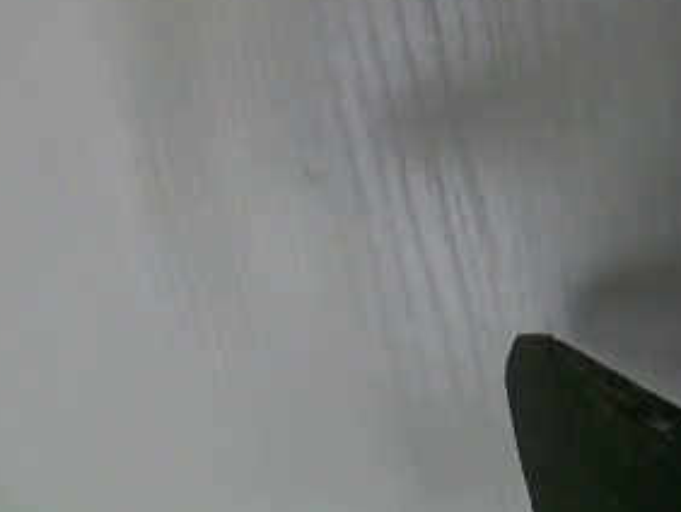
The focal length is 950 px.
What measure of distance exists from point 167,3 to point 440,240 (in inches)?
2.73

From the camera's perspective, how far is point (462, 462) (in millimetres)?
180

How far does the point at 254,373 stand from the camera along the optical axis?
20.5cm

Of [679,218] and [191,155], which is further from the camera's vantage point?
[191,155]

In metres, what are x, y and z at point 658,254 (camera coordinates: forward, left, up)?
(0.142, -0.046, 0.000)

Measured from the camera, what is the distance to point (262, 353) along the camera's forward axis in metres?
0.20

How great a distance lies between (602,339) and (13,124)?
0.15m

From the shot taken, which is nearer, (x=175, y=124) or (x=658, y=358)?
(x=658, y=358)

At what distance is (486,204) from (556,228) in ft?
0.04

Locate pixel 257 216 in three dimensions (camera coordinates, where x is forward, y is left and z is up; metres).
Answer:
(0.186, 0.017, 0.008)

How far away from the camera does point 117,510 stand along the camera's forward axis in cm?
26.2

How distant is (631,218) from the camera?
0.468ft

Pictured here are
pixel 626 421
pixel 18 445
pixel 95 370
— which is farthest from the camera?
pixel 18 445

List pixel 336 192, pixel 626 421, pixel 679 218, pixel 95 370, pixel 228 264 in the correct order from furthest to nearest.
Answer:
pixel 95 370
pixel 228 264
pixel 336 192
pixel 679 218
pixel 626 421

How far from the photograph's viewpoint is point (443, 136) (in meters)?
0.15

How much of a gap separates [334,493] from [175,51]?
0.324ft

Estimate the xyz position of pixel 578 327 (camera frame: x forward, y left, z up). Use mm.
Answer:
(155, -37, -11)

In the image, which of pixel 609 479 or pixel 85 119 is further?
pixel 85 119

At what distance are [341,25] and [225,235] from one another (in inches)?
2.16

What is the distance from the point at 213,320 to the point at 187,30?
64 millimetres

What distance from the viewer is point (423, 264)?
0.550 feet

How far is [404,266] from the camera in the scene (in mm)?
170

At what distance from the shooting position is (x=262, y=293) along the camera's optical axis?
194 millimetres
